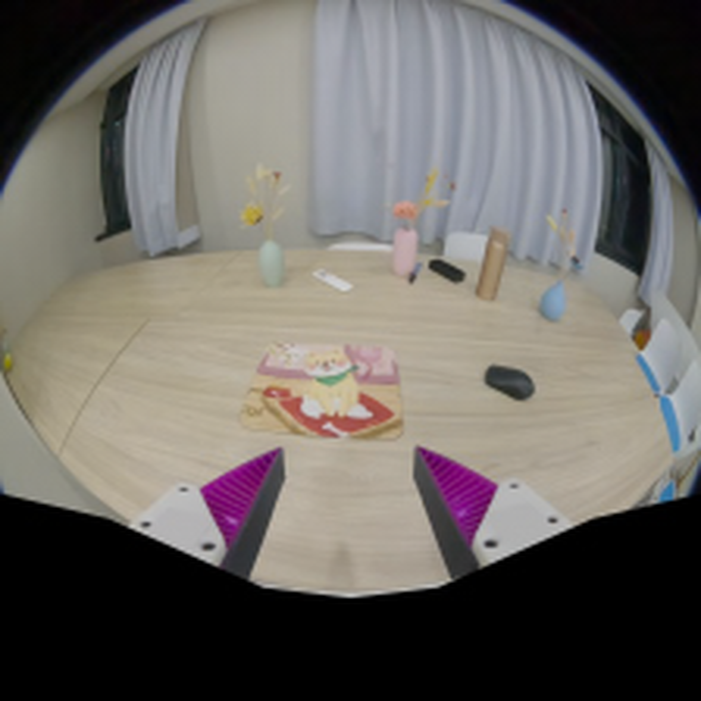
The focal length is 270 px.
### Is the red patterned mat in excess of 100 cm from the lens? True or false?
false

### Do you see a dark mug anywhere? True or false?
false

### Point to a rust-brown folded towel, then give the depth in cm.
not in the image

